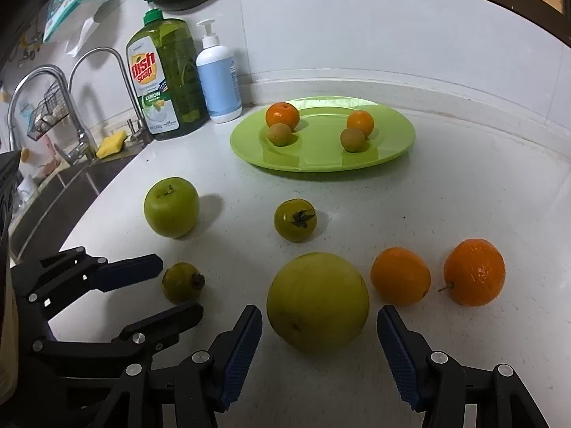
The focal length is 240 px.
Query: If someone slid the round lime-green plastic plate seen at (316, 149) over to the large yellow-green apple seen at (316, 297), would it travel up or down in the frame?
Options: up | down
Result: down
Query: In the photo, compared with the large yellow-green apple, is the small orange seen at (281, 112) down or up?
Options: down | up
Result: up
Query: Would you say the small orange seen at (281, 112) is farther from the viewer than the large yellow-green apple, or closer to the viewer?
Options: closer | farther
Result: farther
